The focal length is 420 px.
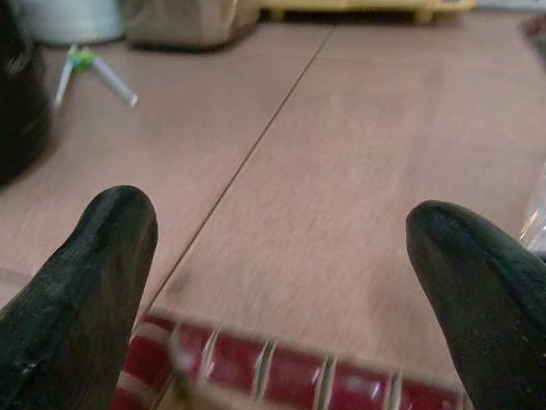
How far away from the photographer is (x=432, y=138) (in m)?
0.250

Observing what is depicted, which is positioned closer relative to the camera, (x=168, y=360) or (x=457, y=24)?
(x=168, y=360)

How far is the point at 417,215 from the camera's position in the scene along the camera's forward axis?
4.13 inches

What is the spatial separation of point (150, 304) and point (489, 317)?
11.9 cm

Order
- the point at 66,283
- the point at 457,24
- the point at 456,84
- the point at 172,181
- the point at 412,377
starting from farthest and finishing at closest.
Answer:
the point at 457,24 > the point at 456,84 > the point at 172,181 > the point at 412,377 > the point at 66,283

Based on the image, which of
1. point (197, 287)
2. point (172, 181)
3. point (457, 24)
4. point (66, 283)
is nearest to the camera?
point (66, 283)

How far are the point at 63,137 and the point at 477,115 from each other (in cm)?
26.6

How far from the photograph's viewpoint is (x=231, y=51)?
0.384 metres

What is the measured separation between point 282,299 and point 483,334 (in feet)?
0.295

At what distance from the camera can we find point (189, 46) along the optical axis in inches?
14.83

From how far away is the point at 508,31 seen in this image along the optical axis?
0.414m

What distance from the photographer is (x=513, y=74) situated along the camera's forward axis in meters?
0.330

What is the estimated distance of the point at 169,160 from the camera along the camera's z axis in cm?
23.8

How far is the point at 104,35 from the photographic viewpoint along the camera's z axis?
40.6 cm

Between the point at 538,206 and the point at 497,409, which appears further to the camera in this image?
the point at 538,206

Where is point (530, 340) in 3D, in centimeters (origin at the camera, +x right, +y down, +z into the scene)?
(3.8, 2.0, 6.2)

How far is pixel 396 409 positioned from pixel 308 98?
22.1cm

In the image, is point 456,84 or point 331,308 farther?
point 456,84

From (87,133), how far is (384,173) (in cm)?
18.6

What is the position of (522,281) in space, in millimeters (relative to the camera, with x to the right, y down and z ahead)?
(40, 12, 67)

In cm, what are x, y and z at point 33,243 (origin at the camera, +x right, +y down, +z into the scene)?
(-10.8, 1.7, 18.4)

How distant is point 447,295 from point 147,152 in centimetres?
20.0

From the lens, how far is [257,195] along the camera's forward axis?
209mm
